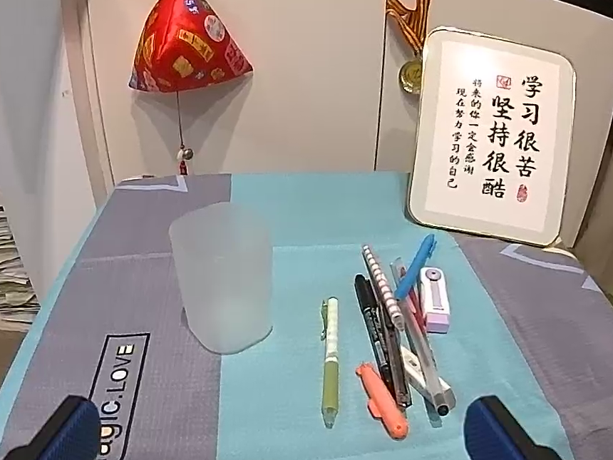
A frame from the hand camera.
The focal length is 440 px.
Is the breadth of the frosted cup smaller than 4 cm? Return a boolean. Answer: false
Between the blue pen located at x=423, y=255 and the frosted cup, what's closest to the camera? Answer: the frosted cup
Longest visible extent of the frosted cup? Answer: 11.5 cm
Tell me: the green pen located at x=331, y=303 or the orange marker, which is nearer the camera? Answer: the orange marker
